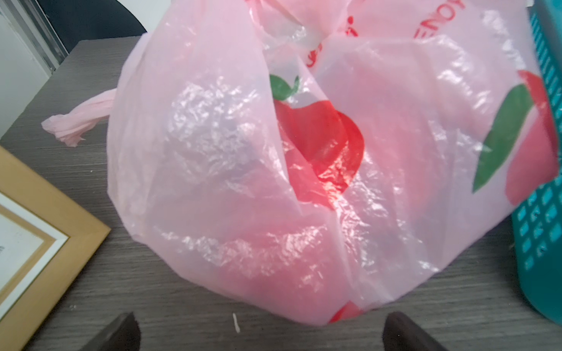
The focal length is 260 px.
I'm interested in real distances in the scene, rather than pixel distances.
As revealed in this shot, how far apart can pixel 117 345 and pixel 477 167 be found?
5.45 inches

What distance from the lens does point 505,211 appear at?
0.11 meters

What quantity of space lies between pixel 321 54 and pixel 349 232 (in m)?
0.07

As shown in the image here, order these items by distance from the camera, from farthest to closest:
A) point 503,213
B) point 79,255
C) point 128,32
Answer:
point 128,32, point 79,255, point 503,213

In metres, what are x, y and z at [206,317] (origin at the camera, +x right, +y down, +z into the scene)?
(-0.043, 0.077, 0.142)

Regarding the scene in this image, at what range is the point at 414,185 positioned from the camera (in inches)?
4.01

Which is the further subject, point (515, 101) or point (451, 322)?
point (451, 322)

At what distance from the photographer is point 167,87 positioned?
3.69 inches

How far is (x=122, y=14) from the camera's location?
1.173ft

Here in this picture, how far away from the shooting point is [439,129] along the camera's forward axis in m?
0.10

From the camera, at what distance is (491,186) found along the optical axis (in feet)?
0.34

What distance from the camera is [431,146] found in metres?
0.10

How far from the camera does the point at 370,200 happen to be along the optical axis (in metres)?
0.10

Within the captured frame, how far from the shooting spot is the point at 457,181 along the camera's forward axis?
102mm

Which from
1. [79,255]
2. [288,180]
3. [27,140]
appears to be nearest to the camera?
[288,180]

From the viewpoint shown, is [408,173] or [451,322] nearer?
[408,173]

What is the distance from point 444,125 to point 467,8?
0.04m

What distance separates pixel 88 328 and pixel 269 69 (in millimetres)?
164

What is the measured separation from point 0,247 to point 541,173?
0.25m

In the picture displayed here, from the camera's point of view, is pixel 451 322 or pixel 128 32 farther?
pixel 128 32

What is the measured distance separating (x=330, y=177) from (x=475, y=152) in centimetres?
5.1

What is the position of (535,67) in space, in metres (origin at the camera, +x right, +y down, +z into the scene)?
(0.095, -0.038, 0.108)

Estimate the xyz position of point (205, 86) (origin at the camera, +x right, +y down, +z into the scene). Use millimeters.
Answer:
(-28, -30, 92)
